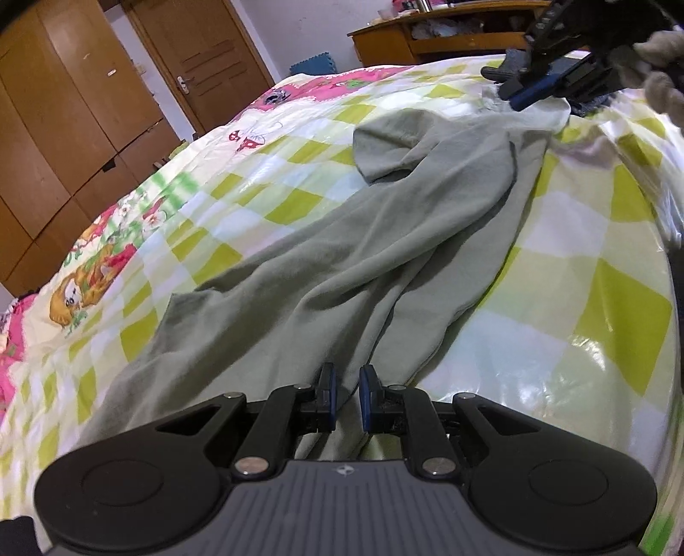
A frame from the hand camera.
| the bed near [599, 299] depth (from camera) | 4.9 inches |
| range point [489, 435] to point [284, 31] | 117.8 inches |
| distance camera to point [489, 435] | 2.6 inches |
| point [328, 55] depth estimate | 75.0 inches |
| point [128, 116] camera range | 57.7 inches |
